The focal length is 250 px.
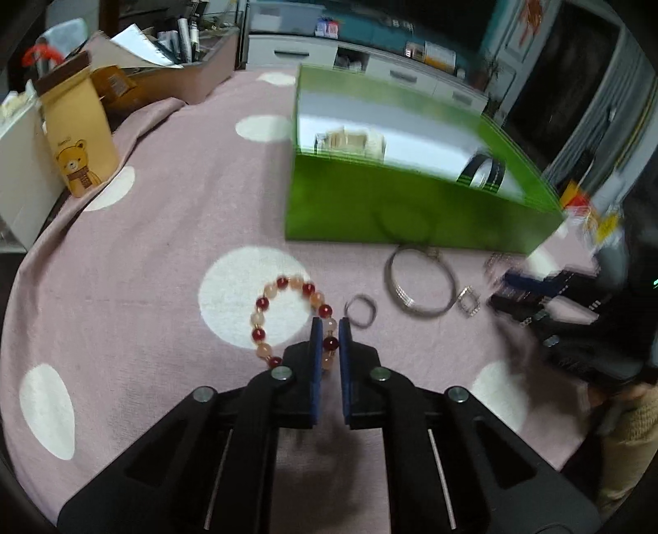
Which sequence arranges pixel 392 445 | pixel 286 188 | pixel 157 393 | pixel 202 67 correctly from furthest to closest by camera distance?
pixel 202 67
pixel 286 188
pixel 157 393
pixel 392 445

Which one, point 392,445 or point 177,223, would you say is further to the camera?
point 177,223

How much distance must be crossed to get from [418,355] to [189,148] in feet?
0.905

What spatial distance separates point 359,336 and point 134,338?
14.0cm

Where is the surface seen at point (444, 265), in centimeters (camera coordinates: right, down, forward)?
(9.4, 0.4, 19.1)

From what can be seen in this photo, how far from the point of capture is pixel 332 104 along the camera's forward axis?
270 millimetres

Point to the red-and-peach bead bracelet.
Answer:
(293, 318)

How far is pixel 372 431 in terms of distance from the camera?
0.116 m

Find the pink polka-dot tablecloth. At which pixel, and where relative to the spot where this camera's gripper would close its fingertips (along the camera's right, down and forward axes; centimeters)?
[165, 230], offset (-12.1, -5.7, 2.7)

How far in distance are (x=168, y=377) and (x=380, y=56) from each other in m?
1.986

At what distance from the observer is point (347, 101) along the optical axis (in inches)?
10.56

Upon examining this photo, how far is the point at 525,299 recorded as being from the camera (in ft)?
0.496

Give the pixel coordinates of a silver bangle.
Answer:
[420,284]

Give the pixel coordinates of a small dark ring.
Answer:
(361, 310)

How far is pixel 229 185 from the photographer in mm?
195

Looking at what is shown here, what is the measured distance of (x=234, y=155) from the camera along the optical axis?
21.8 cm

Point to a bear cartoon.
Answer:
[72, 162]

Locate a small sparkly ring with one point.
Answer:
[469,301]

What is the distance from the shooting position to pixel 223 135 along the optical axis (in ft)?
0.773

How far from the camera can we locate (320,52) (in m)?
1.271

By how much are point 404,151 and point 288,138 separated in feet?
0.455

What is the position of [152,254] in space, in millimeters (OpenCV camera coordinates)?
(-123, -4, 146)
